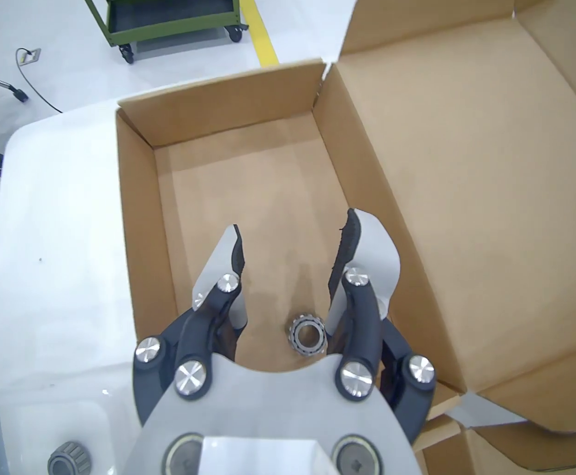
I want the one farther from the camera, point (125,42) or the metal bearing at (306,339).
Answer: point (125,42)
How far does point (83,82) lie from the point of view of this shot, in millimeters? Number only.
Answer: 952
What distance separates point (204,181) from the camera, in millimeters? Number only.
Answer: 242
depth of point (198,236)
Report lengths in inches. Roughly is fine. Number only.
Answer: 9
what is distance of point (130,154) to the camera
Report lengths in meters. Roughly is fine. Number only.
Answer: 0.20
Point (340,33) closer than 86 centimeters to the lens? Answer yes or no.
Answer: no
